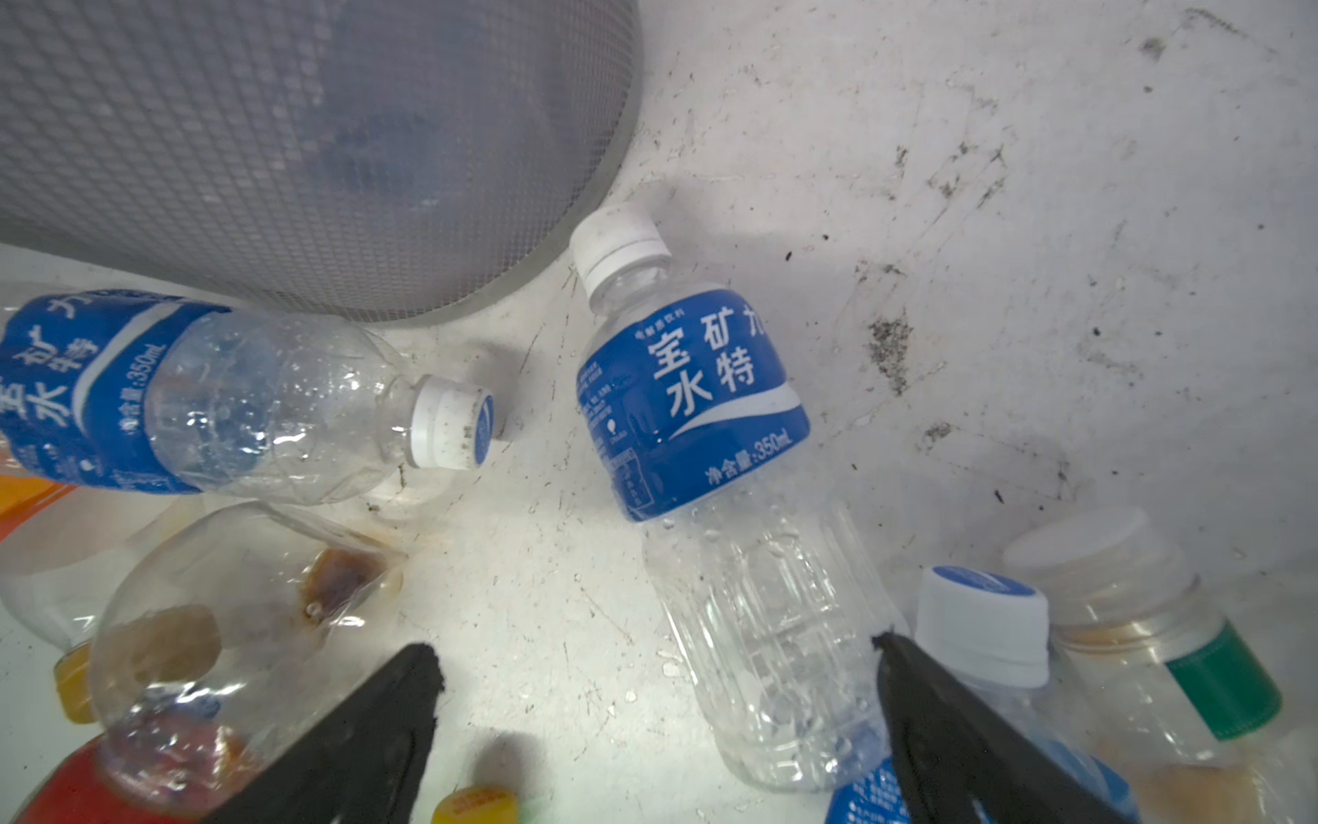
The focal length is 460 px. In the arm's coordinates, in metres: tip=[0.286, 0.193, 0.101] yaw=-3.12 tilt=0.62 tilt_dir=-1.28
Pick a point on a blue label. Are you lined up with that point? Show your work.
Blue label: pixel (688, 402)
Going straight down, the gripper lands at: (686, 569)
Offset right in the image: about 0.007 m
Offset up in the image: about 0.053 m
Image right, in the arm's axes = (cos(yaw), sin(yaw)) = (cos(-3.12), sin(-3.12)) = (-1.000, -0.022)
Image up, in the arm's axes = (-sin(yaw), cos(yaw)) = (0.022, -1.000)
Move = offset right * image right + offset up * image up = 0.007 * (-1.000, -0.022) + 0.053 * (0.022, -1.000) = (-0.006, -0.053) m
Goal = tip + move = (0.286, 0.193) + (-0.006, -0.053) = (0.280, 0.140) m
Distance to move = sqrt((-0.006)^2 + (-0.053)^2) = 0.053 m
Lined up (within 0.02 m)? 0.053 >= 0.02, so no
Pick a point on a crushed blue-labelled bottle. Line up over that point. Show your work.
Crushed blue-labelled bottle: pixel (158, 393)
Going straight down, the gripper lands at: (686, 569)
Offset right in the image: about -0.150 m
Offset up in the image: about 0.057 m
Image right, in the arm's axes = (cos(yaw), sin(yaw)) = (cos(-3.12), sin(-3.12)) = (-1.000, -0.022)
Image up, in the arm's axes = (-sin(yaw), cos(yaw)) = (0.022, -1.000)
Move = offset right * image right + offset up * image up = -0.150 * (-1.000, -0.022) + 0.057 * (0.022, -1.000) = (0.151, -0.054) m
Goal = tip + move = (0.286, 0.193) + (0.151, -0.054) = (0.437, 0.139) m
Distance to move = sqrt(0.151^2 + (-0.054)^2) = 0.160 m
Already lined up (within 0.02 m)? 0.160 >= 0.02, so no
